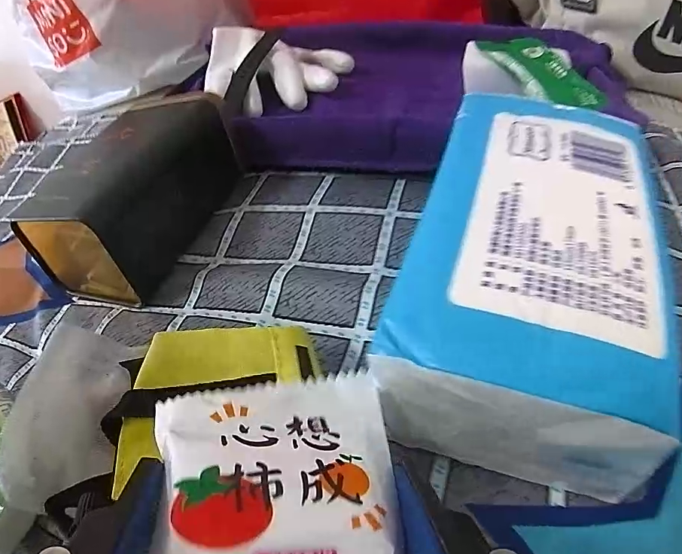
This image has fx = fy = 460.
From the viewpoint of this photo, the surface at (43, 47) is 0.401 meters away.
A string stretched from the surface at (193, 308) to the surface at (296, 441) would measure 0.127 meters.
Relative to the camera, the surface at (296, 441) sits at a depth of 0.107 meters.
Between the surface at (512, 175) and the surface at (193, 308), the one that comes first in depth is the surface at (512, 175).
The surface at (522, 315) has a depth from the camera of 0.116 meters.
